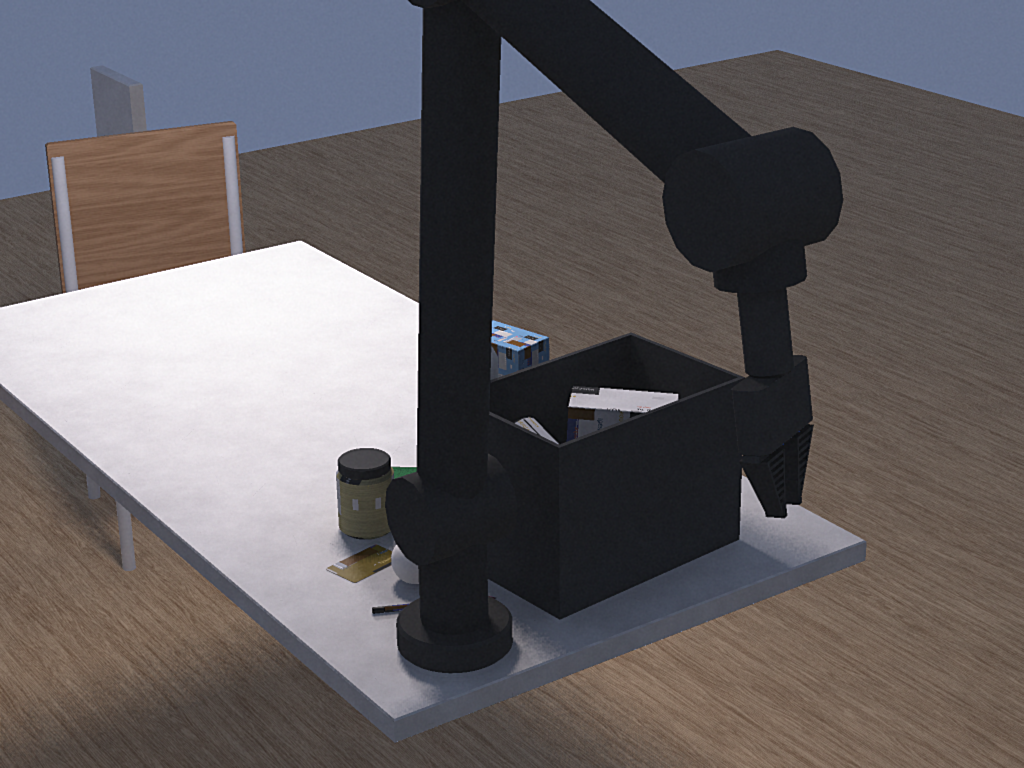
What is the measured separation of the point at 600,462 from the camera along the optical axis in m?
2.21

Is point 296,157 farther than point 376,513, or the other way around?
point 296,157

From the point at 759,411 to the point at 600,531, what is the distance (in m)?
0.68

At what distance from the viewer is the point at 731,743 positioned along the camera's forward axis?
3.54 m

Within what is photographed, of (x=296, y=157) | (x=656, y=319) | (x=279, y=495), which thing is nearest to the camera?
(x=279, y=495)

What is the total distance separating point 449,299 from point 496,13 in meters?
0.33

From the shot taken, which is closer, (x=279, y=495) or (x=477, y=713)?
(x=279, y=495)

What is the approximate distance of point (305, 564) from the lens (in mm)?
2379

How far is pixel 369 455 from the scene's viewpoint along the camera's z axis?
95.80 inches

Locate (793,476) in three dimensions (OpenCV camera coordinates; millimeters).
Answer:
(242, 79, 1664)

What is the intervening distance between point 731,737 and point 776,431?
2054mm

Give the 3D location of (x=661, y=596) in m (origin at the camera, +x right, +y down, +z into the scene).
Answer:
(0.177, 0.252, 2.293)

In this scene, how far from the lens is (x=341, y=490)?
2418 mm

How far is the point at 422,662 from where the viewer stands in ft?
7.03

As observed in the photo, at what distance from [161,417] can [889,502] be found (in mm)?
2144

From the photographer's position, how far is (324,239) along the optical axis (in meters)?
6.20

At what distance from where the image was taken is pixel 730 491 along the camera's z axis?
7.816ft
